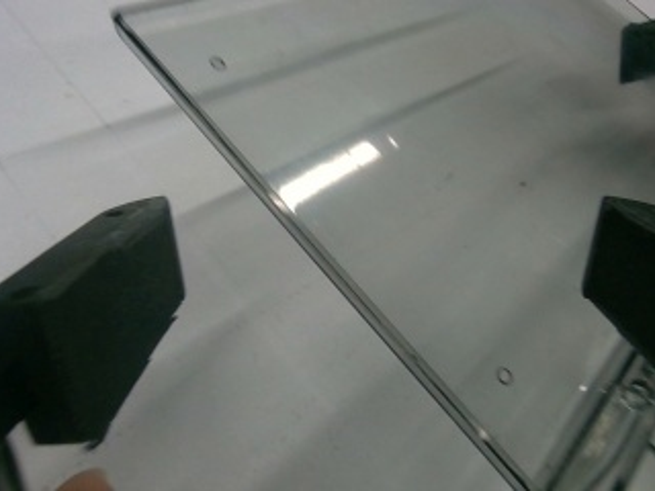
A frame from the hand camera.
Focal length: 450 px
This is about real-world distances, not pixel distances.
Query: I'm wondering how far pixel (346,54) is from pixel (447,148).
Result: About 6.3 centimetres.
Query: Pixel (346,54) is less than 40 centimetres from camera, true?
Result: yes
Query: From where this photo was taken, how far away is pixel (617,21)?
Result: Its depth is about 29.0 centimetres.
